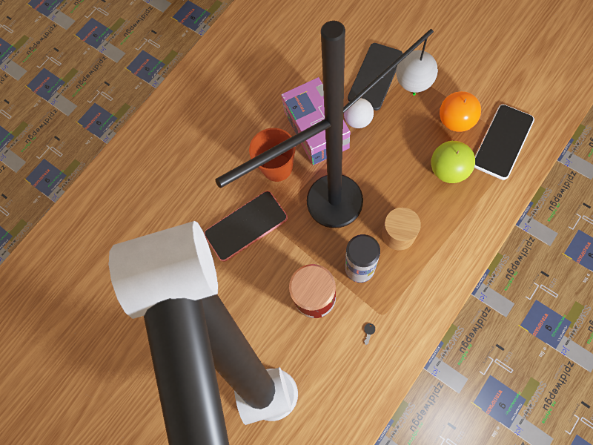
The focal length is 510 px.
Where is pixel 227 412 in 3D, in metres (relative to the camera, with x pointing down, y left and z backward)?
(0.321, 0.117, -0.868)

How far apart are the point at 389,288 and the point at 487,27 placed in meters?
0.585

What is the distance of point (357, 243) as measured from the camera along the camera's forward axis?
801 millimetres

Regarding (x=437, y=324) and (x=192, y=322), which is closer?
(x=192, y=322)

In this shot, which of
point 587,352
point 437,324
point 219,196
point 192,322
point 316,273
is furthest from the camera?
point 587,352

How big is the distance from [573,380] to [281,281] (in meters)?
1.101

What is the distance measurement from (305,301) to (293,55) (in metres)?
0.543

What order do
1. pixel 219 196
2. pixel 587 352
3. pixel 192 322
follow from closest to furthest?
pixel 192 322, pixel 219 196, pixel 587 352

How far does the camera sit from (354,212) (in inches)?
37.11

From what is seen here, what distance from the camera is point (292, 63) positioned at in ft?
3.497

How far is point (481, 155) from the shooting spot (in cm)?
96.4

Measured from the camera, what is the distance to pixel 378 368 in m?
0.871

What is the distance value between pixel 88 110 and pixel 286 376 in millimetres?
1495

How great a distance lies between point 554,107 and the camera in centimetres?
99.2

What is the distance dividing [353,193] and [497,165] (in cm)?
27.3

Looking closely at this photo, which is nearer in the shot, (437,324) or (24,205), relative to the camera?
(437,324)

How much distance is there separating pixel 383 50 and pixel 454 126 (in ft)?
0.754

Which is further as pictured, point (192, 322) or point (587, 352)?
point (587, 352)

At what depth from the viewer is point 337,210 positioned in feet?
3.105

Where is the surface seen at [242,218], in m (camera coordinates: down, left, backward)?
(-0.008, 0.102, -0.962)

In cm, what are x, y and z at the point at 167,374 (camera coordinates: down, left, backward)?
(11.8, 10.1, -39.9)

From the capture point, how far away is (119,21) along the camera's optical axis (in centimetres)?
204.9

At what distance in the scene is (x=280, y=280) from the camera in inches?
36.59
